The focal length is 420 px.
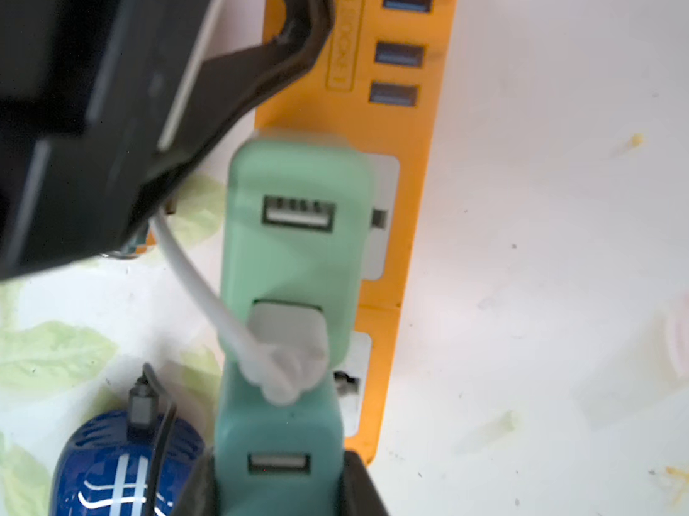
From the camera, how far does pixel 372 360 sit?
140 millimetres

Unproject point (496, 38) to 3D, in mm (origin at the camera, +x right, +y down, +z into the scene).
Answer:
(51, -71, 153)

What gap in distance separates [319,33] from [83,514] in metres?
0.157

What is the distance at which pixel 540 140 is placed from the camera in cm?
16.7

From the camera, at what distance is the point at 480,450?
0.202 meters

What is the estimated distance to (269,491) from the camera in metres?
0.072

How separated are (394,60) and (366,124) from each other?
1.8 centimetres

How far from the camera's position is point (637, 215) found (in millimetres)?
185

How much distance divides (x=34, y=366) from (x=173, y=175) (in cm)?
12.8

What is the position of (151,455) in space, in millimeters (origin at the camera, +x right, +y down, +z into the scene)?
(-65, 62, 138)

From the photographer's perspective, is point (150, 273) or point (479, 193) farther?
point (479, 193)

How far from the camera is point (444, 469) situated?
201 mm

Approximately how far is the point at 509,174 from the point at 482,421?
9.9 cm

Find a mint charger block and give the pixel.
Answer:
(275, 423)

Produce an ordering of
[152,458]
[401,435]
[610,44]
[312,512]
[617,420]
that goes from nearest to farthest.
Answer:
[312,512], [152,458], [610,44], [401,435], [617,420]

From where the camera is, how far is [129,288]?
0.147 metres

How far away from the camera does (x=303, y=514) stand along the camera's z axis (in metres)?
0.074

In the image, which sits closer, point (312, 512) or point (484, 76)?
point (312, 512)
